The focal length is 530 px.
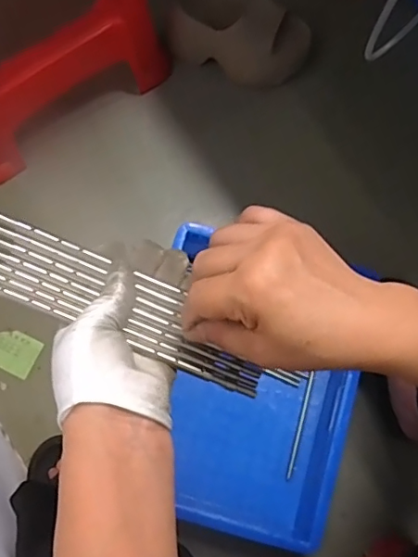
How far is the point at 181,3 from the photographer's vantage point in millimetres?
913

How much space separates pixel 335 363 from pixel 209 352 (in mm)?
98

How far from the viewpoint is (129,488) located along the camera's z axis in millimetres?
282

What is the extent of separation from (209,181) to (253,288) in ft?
2.164

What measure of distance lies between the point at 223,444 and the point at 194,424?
5.5cm

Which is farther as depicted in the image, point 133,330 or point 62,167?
point 62,167

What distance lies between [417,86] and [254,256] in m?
0.757

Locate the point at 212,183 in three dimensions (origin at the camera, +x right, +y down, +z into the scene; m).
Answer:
(0.005, -0.158, 0.929)

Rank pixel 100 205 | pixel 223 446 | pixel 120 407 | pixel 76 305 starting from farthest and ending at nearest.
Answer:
pixel 100 205 → pixel 223 446 → pixel 76 305 → pixel 120 407

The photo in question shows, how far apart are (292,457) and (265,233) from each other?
564 mm

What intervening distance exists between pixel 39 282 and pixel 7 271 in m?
0.021

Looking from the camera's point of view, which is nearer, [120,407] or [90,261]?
[120,407]

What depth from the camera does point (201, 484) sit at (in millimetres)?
765

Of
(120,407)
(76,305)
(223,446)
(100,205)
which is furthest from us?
(100,205)

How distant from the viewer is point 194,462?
776mm

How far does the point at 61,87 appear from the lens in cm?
83.0

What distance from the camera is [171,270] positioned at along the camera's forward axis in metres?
0.370

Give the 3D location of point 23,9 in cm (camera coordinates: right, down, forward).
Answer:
(-36.9, -52.6, 112.0)

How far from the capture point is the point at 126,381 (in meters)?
0.299

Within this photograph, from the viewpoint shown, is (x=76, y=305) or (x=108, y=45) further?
(x=108, y=45)

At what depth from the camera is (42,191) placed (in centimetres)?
91.3

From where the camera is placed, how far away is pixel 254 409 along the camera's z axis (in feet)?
2.652

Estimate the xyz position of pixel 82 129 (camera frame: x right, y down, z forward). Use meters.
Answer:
(-0.217, -0.252, 0.946)
